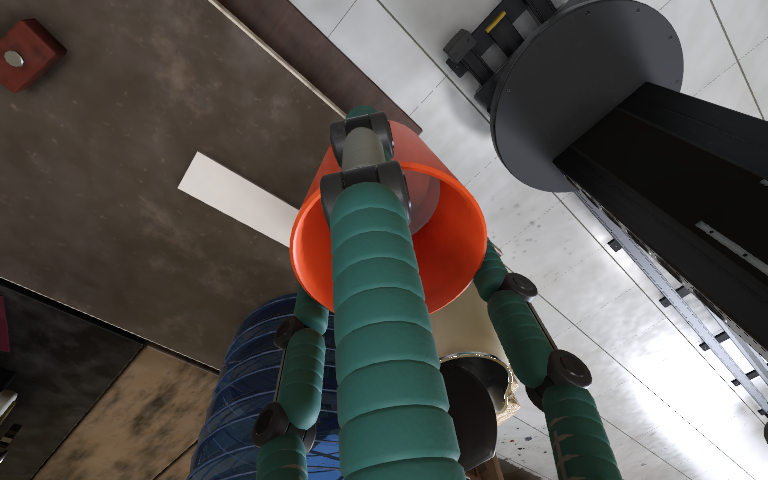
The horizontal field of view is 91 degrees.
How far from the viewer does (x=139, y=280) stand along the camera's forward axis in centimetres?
55.7

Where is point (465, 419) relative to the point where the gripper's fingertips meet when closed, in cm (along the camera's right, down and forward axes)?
(7.1, 16.3, 16.4)

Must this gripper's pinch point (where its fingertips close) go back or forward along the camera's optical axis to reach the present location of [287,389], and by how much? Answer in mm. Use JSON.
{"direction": "back", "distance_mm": 39}

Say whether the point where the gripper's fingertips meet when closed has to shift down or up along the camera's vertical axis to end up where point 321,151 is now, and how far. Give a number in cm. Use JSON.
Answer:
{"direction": "up", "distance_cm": 10.6}

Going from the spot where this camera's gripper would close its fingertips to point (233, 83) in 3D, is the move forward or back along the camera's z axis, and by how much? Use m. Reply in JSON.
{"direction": "forward", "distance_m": 0.243}

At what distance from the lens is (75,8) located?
37.0cm

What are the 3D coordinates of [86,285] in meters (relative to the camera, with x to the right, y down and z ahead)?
(-0.433, 0.066, 0.554)

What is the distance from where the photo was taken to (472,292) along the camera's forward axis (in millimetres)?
480

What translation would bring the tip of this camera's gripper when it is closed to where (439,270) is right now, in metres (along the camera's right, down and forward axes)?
(0.027, 0.019, 0.017)

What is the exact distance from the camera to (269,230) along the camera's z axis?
20.57 inches

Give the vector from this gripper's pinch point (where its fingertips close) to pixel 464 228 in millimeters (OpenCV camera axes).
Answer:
(36, -2, 4)

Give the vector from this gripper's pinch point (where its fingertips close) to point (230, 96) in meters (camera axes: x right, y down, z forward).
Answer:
(-0.173, -0.157, 0.250)

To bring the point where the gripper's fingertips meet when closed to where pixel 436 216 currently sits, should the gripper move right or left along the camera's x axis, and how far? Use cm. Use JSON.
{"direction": "right", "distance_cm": 2.8}

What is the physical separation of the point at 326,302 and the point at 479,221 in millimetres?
77

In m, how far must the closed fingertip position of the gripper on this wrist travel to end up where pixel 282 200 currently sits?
0.354

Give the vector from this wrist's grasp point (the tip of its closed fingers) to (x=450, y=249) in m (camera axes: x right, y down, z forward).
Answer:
(0.032, 0.008, 0.016)

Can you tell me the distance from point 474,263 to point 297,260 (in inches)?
3.05

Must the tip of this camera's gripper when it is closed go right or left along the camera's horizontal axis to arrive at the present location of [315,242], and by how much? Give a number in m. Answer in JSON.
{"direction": "left", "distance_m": 0.035}

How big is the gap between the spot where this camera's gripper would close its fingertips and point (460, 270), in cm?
3.9

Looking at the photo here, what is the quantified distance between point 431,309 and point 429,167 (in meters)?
0.073
